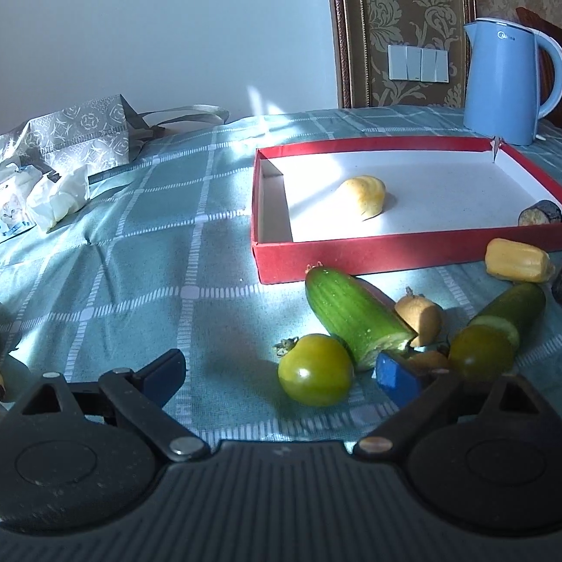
**Suppose the blue kettle got nudged directly away from the green tomato at x=317, y=371. Would it move to the right or left in the image?**
Right.

**In a horizontally flipped copy of this photo, is the blue kettle to the left or right of the green tomato at x=317, y=371?**
Left.

**Does the blue kettle miss out on being the less distant of it and the green tomato at x=317, y=371 from the lens?**
Yes.

**If the camera may only move in a straight line, which of the green tomato at x=317, y=371 or the blue kettle is the shorter trip to bump?**
The green tomato.

